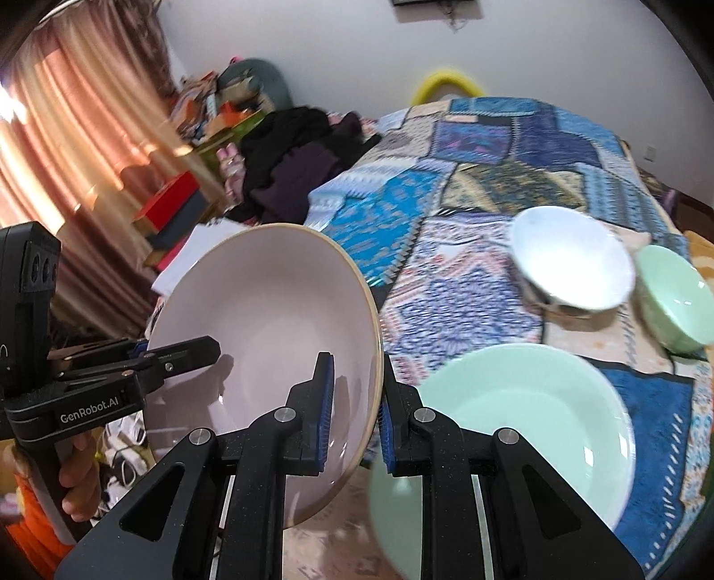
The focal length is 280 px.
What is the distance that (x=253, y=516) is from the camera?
4.0 centimetres

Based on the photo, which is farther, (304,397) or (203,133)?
(203,133)

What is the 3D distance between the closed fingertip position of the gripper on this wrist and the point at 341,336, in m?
0.018

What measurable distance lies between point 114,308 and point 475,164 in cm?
180.5

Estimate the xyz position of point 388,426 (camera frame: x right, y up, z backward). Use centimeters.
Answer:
(1.2, -3.8, -7.4)

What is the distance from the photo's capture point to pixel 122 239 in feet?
3.663

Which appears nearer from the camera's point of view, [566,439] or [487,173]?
[566,439]

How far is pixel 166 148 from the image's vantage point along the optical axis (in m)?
1.179

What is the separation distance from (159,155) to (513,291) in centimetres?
177.1

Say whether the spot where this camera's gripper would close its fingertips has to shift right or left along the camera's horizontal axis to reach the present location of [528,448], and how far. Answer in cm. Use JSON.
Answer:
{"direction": "right", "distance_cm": 4.7}

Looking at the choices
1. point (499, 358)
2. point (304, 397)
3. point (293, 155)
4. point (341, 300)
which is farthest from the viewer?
point (293, 155)

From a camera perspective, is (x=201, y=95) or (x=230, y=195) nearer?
(x=230, y=195)

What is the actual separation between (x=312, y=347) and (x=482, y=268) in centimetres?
21.2

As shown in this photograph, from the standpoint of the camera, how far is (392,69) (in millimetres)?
1039

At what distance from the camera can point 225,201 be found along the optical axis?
3.303 feet

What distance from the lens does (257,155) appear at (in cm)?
63.1

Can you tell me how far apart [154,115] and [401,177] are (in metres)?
1.614

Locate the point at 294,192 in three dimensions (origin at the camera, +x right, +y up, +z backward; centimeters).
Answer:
(-12.3, 23.3, -58.4)

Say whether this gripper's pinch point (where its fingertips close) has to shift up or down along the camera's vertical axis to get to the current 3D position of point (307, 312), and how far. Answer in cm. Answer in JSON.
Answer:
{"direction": "up", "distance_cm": 2.8}

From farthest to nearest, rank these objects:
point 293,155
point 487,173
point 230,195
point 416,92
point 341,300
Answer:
point 416,92, point 230,195, point 293,155, point 487,173, point 341,300

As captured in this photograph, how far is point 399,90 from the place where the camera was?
1.132 m

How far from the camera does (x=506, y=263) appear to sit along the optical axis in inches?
10.11

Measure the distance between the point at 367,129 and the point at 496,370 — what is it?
0.836 m

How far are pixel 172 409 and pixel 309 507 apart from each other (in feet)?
0.354

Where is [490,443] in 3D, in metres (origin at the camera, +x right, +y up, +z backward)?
(0.041, -0.042, -0.064)

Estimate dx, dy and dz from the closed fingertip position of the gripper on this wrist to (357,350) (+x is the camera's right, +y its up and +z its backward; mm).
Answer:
(3, 13, 9)

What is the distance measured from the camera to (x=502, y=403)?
0.168m
